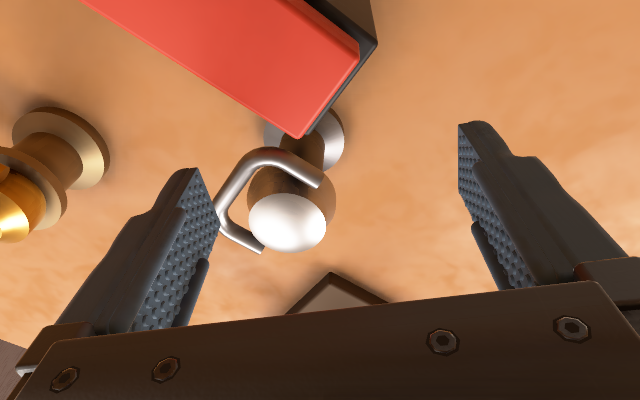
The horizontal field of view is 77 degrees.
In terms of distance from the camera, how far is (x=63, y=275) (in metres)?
0.34

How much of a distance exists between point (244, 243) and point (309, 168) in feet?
0.17

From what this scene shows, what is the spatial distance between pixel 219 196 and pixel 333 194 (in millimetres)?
51

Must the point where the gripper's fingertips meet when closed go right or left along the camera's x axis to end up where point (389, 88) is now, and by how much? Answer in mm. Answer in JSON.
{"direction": "right", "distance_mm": 35}

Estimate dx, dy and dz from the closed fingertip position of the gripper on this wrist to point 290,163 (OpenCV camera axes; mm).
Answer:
(-15, -6, 8)

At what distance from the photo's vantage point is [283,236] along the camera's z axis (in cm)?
17.7

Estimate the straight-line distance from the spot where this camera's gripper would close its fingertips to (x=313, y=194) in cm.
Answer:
2.2

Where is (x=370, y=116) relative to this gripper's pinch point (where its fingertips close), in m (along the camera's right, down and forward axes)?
(0.026, -0.040, 0.082)

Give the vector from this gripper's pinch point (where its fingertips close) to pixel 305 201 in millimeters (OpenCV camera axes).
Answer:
(-10, 9, 15)

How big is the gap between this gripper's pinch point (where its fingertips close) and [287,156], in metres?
0.02

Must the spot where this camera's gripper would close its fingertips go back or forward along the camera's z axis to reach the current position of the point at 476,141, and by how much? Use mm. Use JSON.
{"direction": "back", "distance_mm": 27}

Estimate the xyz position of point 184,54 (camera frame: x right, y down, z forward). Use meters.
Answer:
(-0.042, -0.045, 0.125)

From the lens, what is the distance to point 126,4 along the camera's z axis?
0.12m

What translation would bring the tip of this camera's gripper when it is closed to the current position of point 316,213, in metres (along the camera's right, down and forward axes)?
(-0.005, 0.014, 0.018)

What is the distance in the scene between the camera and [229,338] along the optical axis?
67 millimetres

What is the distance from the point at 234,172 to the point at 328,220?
0.166 ft

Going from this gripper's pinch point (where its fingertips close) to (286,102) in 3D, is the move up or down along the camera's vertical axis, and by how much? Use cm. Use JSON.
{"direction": "up", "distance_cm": 2.4}

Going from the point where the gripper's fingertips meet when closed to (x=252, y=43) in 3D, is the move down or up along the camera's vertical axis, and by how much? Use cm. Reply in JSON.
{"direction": "up", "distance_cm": 3.9}

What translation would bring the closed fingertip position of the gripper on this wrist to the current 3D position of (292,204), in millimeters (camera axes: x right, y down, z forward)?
(-15, 10, 14)

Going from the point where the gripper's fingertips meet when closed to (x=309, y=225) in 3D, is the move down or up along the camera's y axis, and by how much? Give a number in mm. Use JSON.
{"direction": "down", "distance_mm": 19}
